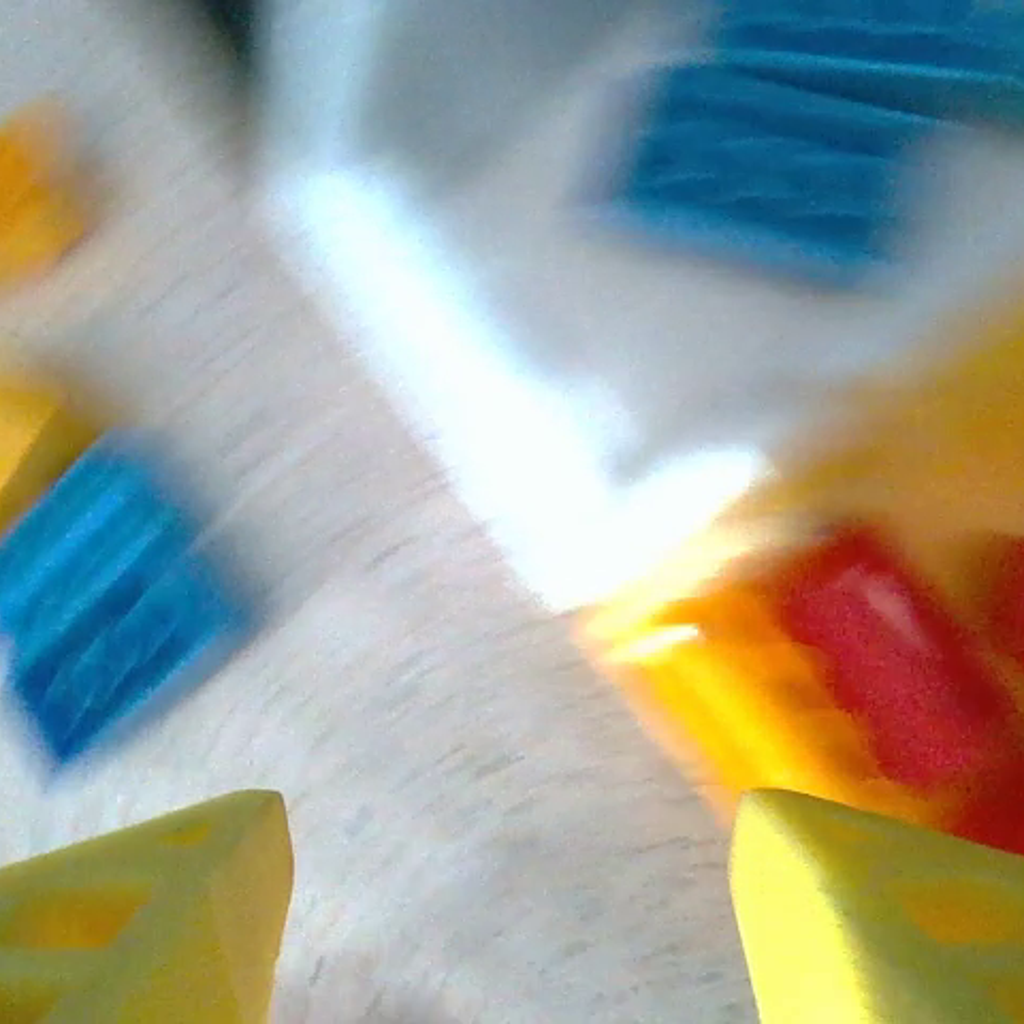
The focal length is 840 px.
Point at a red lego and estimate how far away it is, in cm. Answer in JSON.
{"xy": [907, 670], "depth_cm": 15.9}
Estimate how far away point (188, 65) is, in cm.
24.0
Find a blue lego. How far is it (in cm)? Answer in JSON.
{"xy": [112, 617], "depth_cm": 21.5}
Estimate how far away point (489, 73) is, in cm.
18.5
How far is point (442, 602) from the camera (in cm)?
21.5
